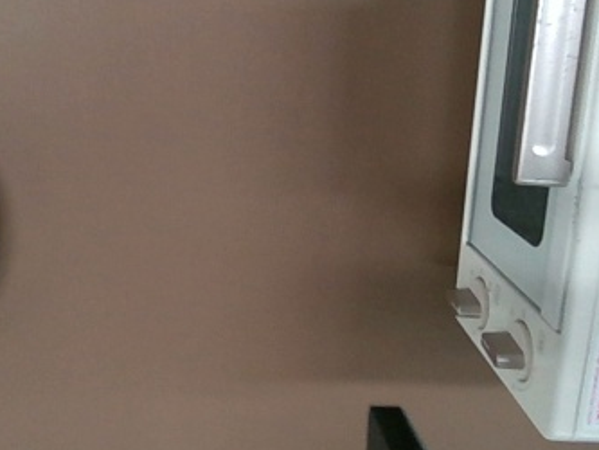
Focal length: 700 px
Give the pixel coordinates of a silver bar handle. (556, 54)
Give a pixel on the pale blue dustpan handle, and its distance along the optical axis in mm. I can't see the pale blue dustpan handle here.
